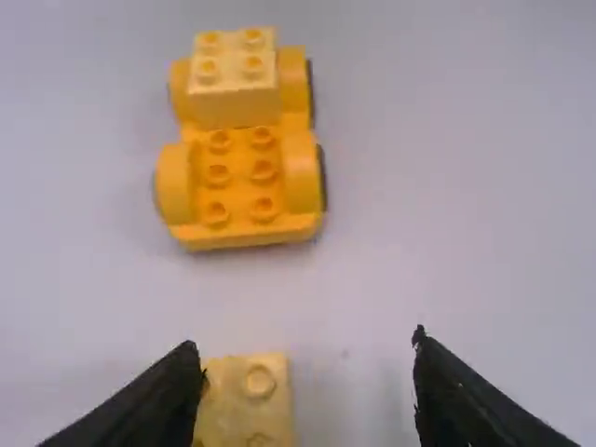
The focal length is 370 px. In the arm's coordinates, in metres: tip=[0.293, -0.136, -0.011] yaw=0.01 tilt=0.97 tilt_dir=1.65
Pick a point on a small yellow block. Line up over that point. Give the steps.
Small yellow block: at (247, 396)
Going straight down, the gripper lands at: (317, 373)
Offset right in the image ~ -0.019 m
Offset up in the image ~ -0.008 m
Image right, in the arm's axes = (cos(yaw), sin(yaw)) = (cos(0.01), sin(0.01)) = (1.000, 0.010)
Image up, in the arm's axes = (-sin(yaw), cos(yaw)) = (-0.010, 1.000)
Move = offset right * image right + offset up * image up = -0.019 * (1.000, 0.010) + (-0.008) * (-0.010, 1.000) = (-0.019, -0.008) m
Target = tip + move = (0.293, -0.136) + (-0.019, -0.008) = (0.274, -0.144) m
Distance to move = sqrt((-0.019)**2 + (-0.008)**2) = 0.021 m
Lined up already (within 0.02 m)? 0.021 >= 0.02, so no
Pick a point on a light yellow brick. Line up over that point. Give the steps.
Light yellow brick: at (234, 88)
Going straight down, the gripper lands at: (317, 373)
Offset right in the image ~ -0.025 m
Offset up in the image ~ 0.089 m
Image right, in the arm's axes = (cos(yaw), sin(yaw)) = (cos(0.01), sin(0.01)) = (1.000, 0.010)
Image up, in the arm's axes = (-sin(yaw), cos(yaw)) = (-0.010, 1.000)
Move = offset right * image right + offset up * image up = -0.025 * (1.000, 0.010) + 0.089 * (-0.010, 1.000) = (-0.026, 0.089) m
Target = tip + move = (0.293, -0.136) + (-0.026, 0.089) = (0.267, -0.047) m
Distance to move = sqrt((-0.026)**2 + 0.089**2) = 0.093 m
Lined up already (within 0.02 m)? 0.093 >= 0.02, so no
